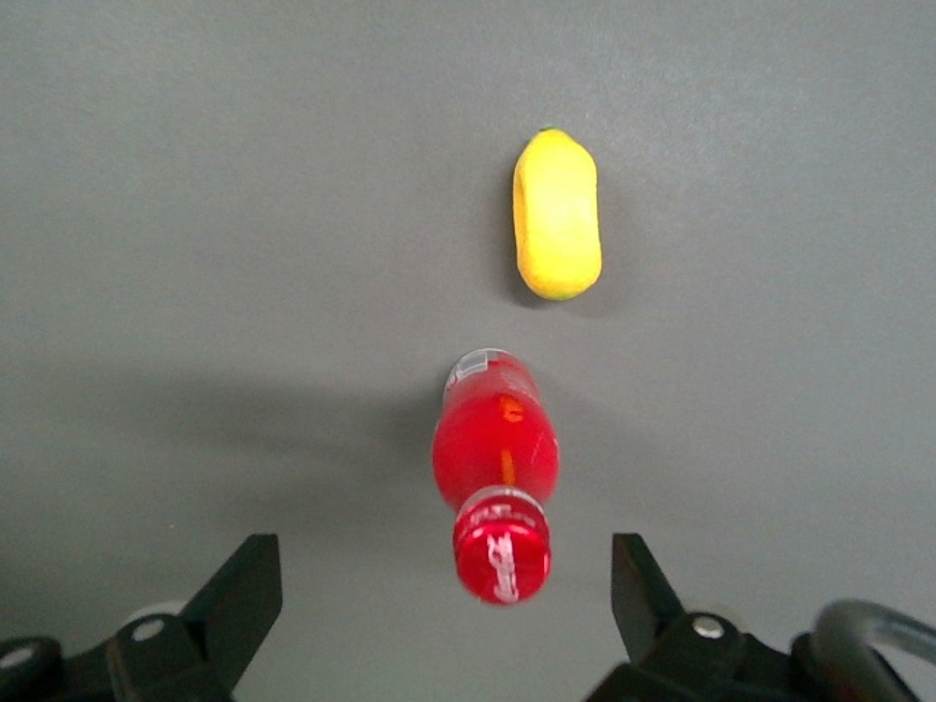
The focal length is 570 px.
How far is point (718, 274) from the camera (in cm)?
32.4
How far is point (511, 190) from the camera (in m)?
0.313
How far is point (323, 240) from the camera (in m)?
0.315
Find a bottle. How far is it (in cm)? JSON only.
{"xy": [495, 446], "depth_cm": 20.2}
